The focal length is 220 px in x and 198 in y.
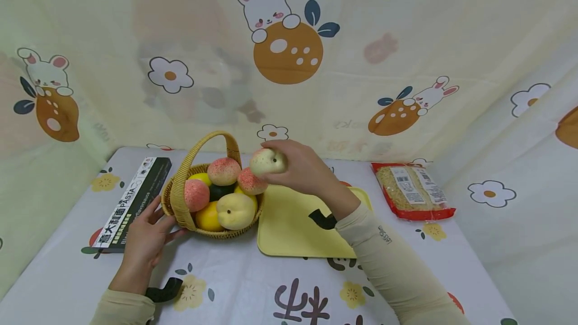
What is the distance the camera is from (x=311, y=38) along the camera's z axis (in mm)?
403

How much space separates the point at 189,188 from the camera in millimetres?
444

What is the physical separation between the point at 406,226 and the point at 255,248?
1.336 ft

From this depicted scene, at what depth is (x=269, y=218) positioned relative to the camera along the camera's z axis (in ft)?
1.861

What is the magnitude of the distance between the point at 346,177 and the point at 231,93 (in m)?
0.441

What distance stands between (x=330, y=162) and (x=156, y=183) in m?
0.516

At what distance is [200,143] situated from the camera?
15.13 inches

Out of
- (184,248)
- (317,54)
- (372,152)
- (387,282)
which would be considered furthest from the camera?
(372,152)

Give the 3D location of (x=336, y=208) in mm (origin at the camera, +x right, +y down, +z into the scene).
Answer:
(91, 83, 356)

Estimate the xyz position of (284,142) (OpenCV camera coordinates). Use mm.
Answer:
(9, -40, 396)

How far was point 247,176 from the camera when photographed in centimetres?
49.0

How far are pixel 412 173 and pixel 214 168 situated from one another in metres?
0.586

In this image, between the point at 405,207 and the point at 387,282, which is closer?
the point at 387,282

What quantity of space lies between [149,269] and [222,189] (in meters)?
0.228

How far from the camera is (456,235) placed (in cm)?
59.9

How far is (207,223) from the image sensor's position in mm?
474

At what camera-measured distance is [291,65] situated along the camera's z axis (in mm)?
446

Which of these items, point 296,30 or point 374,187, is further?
point 374,187

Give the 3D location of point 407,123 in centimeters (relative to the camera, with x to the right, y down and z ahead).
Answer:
(35.1, -12.0, 60.7)

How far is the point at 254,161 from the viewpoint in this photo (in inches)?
16.27

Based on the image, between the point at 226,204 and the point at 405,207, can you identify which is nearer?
the point at 226,204

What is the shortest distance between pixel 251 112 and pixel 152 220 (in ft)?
1.153

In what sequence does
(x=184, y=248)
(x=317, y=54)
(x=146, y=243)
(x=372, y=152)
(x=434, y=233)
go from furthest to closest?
(x=372, y=152) → (x=434, y=233) → (x=184, y=248) → (x=317, y=54) → (x=146, y=243)
